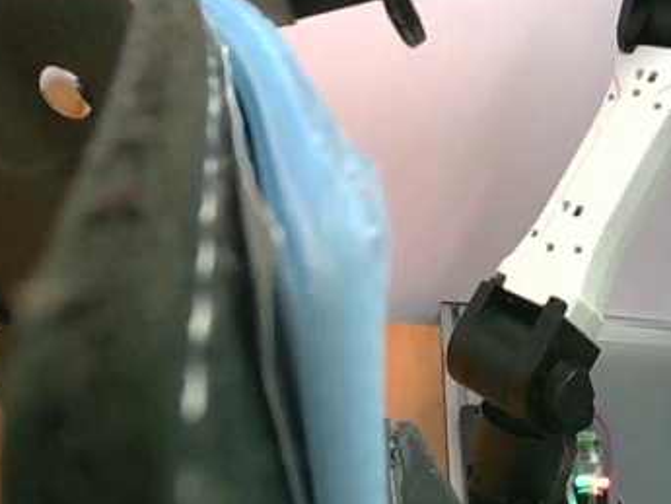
- Looking at this photo, what's the depth of the spot at pixel (640, 158)? Answer in centimeters. Return JSON.
- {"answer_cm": 45.6}
- camera to the spot at pixel (603, 277) distance pls
Answer in centimeters. Return JSON.
- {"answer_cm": 46.7}
- How far is the spot at pixel (603, 277) to the spot at pixel (640, 158)? Answer in centimeters. Return JSON.
- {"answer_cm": 7.5}
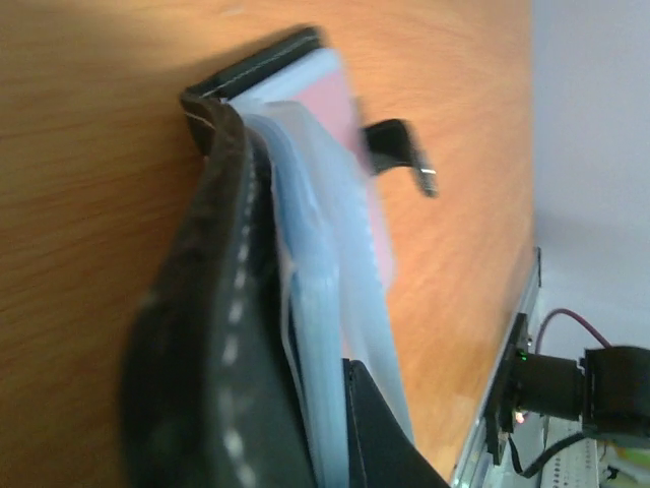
- Looking at this photo, what's the depth of the spot at pixel (629, 325)? Answer in centimeters. Return JSON.
- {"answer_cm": 64.3}
- camera to the spot at pixel (586, 243) distance pls
Answer in centimeters. Return JSON.
- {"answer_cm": 62.9}
- How far is the spot at pixel (390, 86) to the spot at pixel (434, 166)? Answer in centimeters. Return JSON.
- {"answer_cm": 6.9}
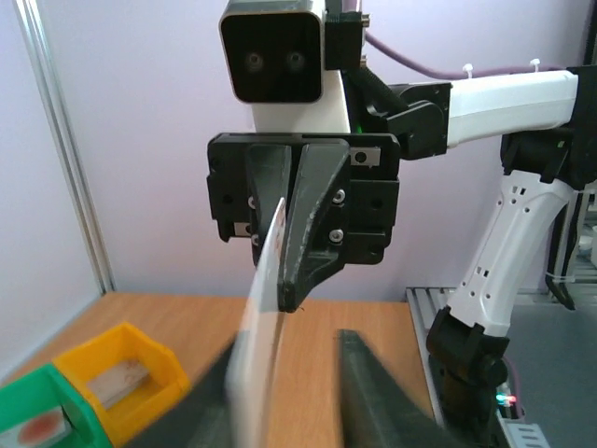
- Looking at this photo, what's the depth of the spot at pixel (271, 74)? Answer in centimeters. Return JSON.
- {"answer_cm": 16.4}
- camera to the spot at pixel (49, 267) distance pls
Answer in centimeters. Return JSON.
- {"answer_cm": 75.1}
- How far is the spot at pixel (224, 313) to the spot at pixel (48, 71)? Answer in centimeters. Return JSON.
- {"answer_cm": 60.1}
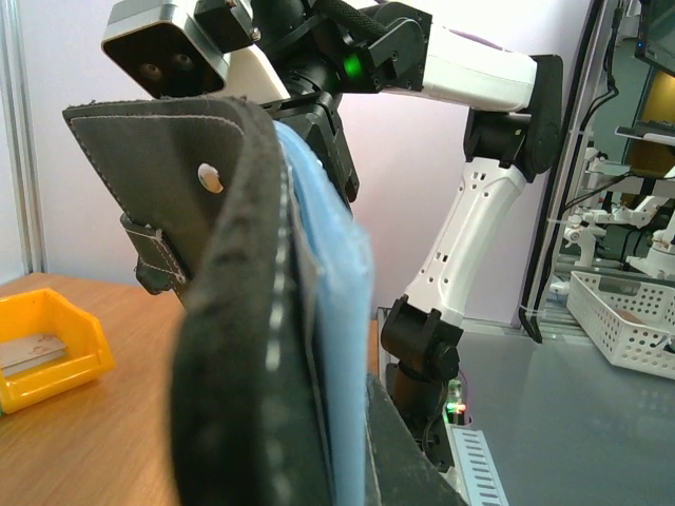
- Looking at this photo, what's the depth of the spot at pixel (41, 55)? Answer in centimeters. Return JSON.
- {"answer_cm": 74.4}
- camera to the spot at pixel (652, 486) distance pls
Answer in centimeters. Return JSON.
- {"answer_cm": 45.7}
- How far is the spot at pixel (560, 401) to the spot at pixel (41, 55)? Answer in centimeters. Return JSON.
- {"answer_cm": 104.3}
